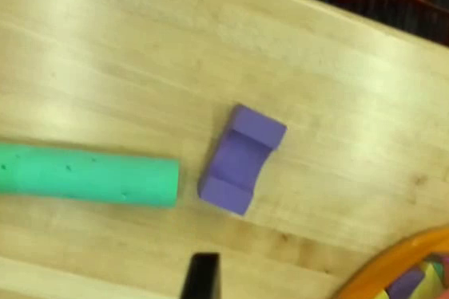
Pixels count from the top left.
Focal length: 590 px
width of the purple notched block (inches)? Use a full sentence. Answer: Edge to edge, the purple notched block spans 1.5in.
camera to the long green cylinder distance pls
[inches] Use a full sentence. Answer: From the lens, the long green cylinder is about 16.4in away.
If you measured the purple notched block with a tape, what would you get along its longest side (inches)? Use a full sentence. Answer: The overall length of the purple notched block works out to 3.0in.
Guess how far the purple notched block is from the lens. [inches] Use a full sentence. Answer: The distance from the camera to the purple notched block is 17.3in.
